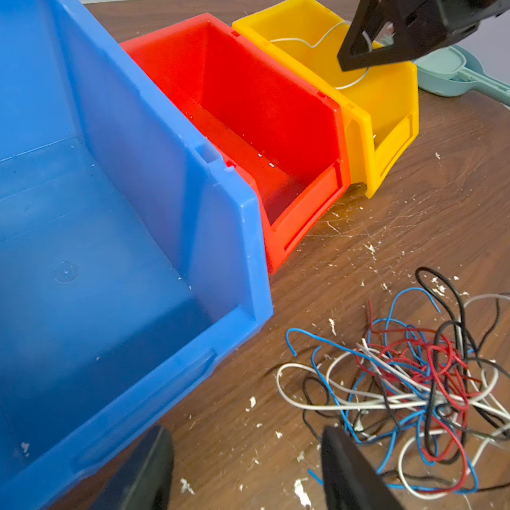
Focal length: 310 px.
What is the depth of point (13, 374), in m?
0.185
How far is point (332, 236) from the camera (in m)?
0.289
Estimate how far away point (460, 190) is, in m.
0.368
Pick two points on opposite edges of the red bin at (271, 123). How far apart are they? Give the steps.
True size ~ 19.0 cm
Edge pixels: (192, 18), (321, 215)
Size in the image = sqrt((321 - 192)**2 + (215 - 18)**2) = 235 px
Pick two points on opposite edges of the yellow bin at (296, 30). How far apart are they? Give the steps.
True size ~ 18.4 cm
Edge pixels: (287, 0), (404, 150)
Size in the image = sqrt((404 - 287)**2 + (150 - 0)**2) = 190 px
